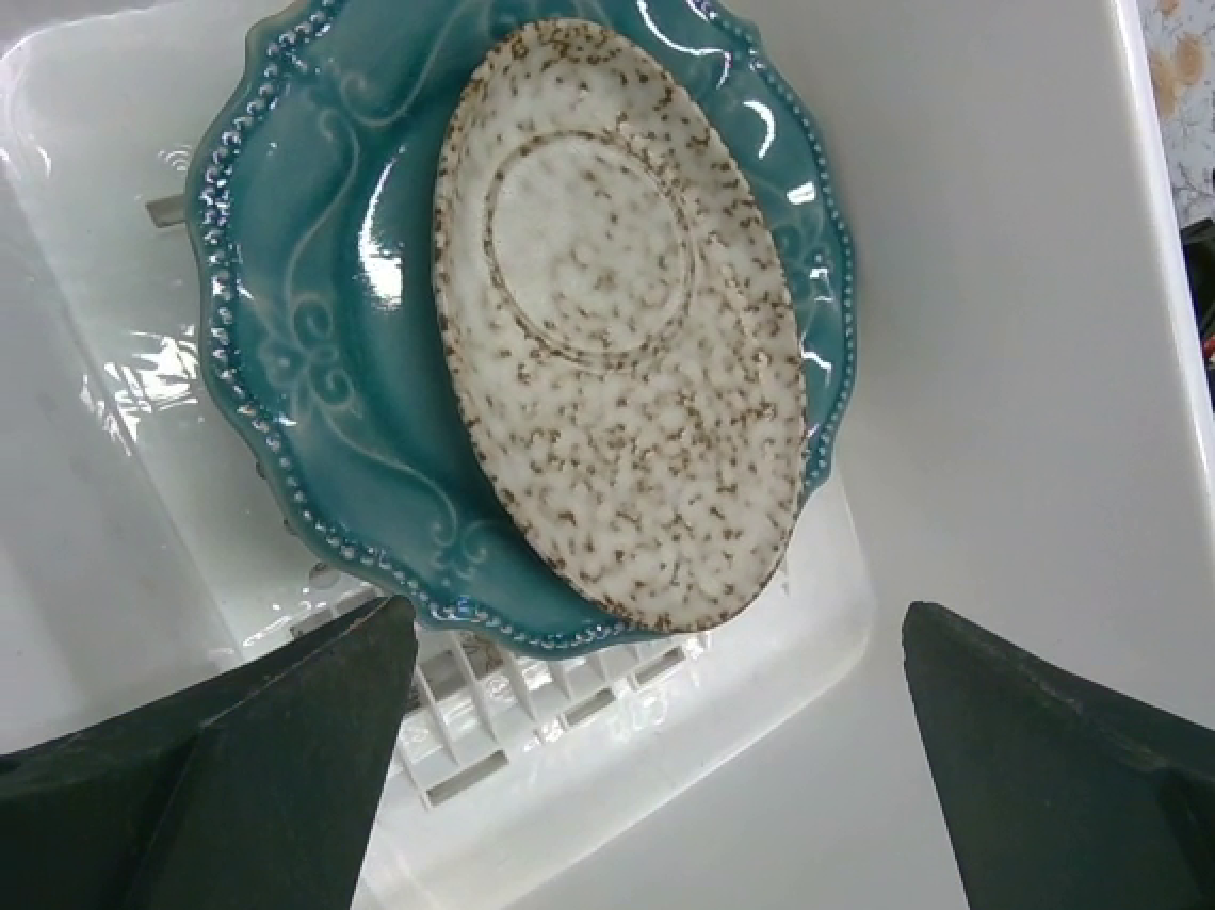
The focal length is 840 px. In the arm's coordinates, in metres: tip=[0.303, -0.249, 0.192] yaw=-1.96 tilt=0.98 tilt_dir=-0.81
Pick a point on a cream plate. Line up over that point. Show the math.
Cream plate: pixel (612, 303)
Where the gripper would land: (485, 578)
Gap right in the image ≈ 0.036 m
Gap up in the image ≈ 0.078 m
Image right, in the arm's axes = (cos(yaw), sin(yaw)) = (cos(-1.96), sin(-1.96)) = (-0.379, -0.925)
Image up, in the arm's axes = (-sin(yaw), cos(yaw)) = (0.925, -0.379)
Move = gap right × image right + gap up × image up = 0.036 × (-0.379, -0.925) + 0.078 × (0.925, -0.379) = (0.059, -0.063) m
Target = tip + move = (0.303, -0.249) + (0.059, -0.063) = (0.362, -0.312) m
Length of the move = √(0.059² + (-0.063)²) = 0.086 m
Lined up before the move (within 0.02 m)? 0.086 ≥ 0.02, so no
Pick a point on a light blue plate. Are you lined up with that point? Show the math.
Light blue plate: pixel (314, 169)
Where the gripper would land: (485, 578)
Gap right in the image ≈ -0.044 m
Gap up in the image ≈ 0.102 m
Image right, in the arm's axes = (cos(yaw), sin(yaw)) = (cos(-1.96), sin(-1.96)) = (-0.379, -0.925)
Image up, in the arm's axes = (-sin(yaw), cos(yaw)) = (0.925, -0.379)
Move = gap right × image right + gap up × image up = -0.044 × (-0.379, -0.925) + 0.102 × (0.925, -0.379) = (0.111, 0.002) m
Target = tip + move = (0.303, -0.249) + (0.111, 0.002) = (0.414, -0.247) m
Length of the move = √(0.111² + 0.002²) = 0.111 m
Lined up (within 0.02 m)? 0.111 ≥ 0.02, so no
